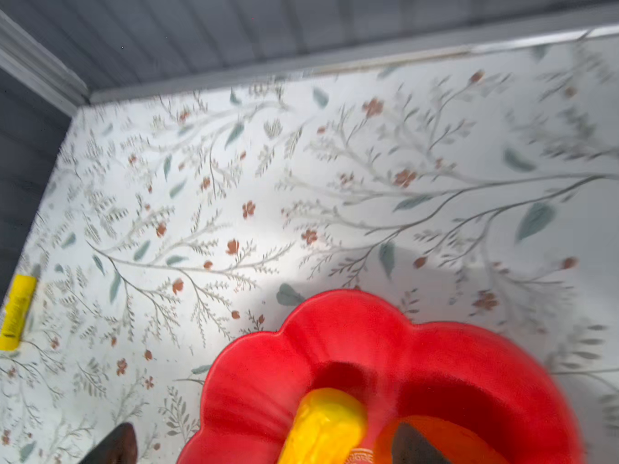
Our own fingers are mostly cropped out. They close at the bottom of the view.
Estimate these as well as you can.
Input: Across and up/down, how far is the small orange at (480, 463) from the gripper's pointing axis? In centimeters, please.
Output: 10.3cm right, then 5.6cm down
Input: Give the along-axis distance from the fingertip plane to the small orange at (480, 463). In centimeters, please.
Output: 2.7cm
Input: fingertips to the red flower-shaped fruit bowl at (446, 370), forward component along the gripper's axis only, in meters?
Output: 0.076m
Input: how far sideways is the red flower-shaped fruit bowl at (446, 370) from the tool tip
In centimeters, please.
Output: 11.1cm right
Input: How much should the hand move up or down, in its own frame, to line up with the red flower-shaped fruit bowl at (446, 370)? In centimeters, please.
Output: 4.9cm down
